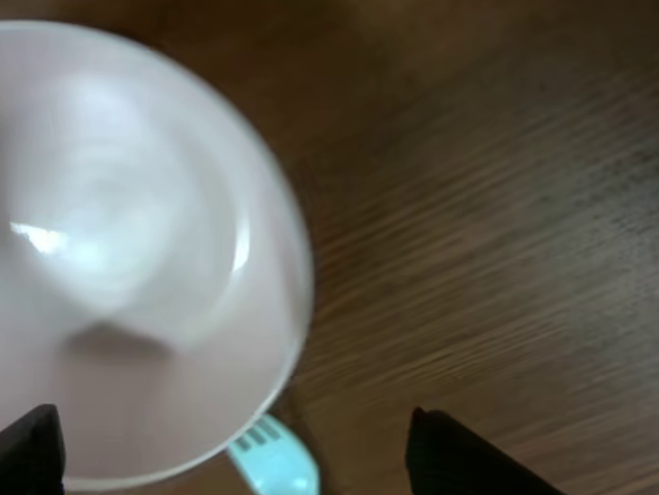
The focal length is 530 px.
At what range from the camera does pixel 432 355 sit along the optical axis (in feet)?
0.63

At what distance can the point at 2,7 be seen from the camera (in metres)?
0.14

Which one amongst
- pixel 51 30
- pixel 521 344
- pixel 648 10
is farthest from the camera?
pixel 521 344

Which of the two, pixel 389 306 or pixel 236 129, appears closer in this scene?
pixel 236 129

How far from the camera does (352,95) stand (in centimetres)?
15.8

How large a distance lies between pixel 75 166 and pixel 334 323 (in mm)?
100

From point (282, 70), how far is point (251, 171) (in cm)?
3.1

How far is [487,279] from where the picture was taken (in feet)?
0.61

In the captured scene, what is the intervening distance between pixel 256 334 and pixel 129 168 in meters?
0.07

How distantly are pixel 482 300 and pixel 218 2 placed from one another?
12.7 cm

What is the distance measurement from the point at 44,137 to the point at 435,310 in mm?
139

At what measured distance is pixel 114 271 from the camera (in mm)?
168

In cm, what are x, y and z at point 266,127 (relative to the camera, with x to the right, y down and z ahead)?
(-2.0, -3.6, 15.8)

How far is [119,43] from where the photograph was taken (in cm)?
14.3

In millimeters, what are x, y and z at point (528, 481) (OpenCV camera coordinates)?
(24, 29, 71)

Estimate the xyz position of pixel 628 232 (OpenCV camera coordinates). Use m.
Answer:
(0.094, -0.005, 0.184)

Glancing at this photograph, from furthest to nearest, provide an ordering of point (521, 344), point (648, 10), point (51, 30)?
point (521, 344)
point (648, 10)
point (51, 30)

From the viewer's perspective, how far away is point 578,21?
15.9cm

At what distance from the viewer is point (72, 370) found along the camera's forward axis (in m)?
0.17

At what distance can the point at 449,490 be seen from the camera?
0.08 m

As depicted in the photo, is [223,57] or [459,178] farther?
[459,178]

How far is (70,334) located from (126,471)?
0.05 metres

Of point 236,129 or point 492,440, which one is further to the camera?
point 492,440
